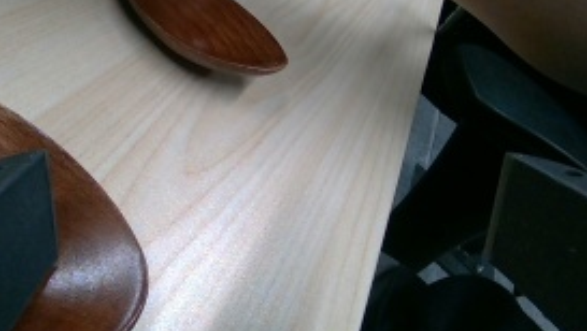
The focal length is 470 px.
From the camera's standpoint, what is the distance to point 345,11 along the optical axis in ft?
0.849

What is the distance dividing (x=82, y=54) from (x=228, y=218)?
0.212ft

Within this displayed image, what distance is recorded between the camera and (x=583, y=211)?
0.082 meters

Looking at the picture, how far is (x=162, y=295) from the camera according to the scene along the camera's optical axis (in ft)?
0.360

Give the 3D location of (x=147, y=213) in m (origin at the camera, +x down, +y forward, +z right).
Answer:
(0.013, 0.118, -0.038)

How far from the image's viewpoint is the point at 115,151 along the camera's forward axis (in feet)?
0.395

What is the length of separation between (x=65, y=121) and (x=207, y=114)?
1.86 inches

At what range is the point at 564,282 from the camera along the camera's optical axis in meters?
0.086

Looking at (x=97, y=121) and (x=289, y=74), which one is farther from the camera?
(x=289, y=74)

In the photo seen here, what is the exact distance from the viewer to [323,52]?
219 mm

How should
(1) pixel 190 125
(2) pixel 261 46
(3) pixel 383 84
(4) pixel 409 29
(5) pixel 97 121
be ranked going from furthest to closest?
(4) pixel 409 29
(3) pixel 383 84
(2) pixel 261 46
(1) pixel 190 125
(5) pixel 97 121

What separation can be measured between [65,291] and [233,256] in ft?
0.175

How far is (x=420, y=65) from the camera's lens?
28.4cm

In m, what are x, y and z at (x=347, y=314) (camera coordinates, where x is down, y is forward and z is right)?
(0.044, 0.145, 0.015)

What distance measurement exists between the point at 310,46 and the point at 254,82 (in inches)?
2.08

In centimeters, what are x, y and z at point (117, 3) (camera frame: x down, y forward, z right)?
(-5.5, 14.9, -6.0)

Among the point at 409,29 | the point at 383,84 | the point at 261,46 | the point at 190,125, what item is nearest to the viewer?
the point at 190,125

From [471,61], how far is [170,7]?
0.252 m

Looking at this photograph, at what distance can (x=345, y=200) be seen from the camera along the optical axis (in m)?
0.172

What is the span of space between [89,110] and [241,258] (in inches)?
2.31

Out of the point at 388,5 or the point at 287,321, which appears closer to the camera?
the point at 287,321

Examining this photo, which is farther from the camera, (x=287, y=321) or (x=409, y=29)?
(x=409, y=29)

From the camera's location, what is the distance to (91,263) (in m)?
0.087
